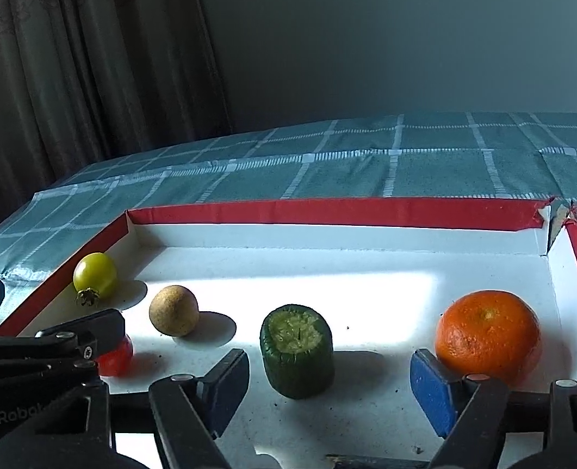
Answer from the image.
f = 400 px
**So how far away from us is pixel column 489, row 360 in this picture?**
13.3 centimetres

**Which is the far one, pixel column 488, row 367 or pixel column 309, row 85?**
Pixel column 309, row 85

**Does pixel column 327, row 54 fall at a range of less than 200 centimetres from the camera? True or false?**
True

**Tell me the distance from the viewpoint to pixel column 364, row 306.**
21.3 centimetres

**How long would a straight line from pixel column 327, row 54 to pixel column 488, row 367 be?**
109.4 centimetres

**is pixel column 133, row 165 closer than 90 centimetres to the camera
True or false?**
True

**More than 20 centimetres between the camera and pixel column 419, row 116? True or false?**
True

